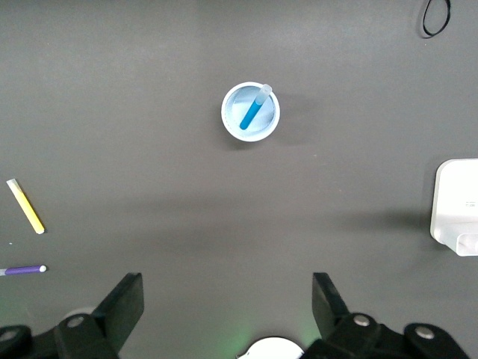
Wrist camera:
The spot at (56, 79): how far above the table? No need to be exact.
0 cm

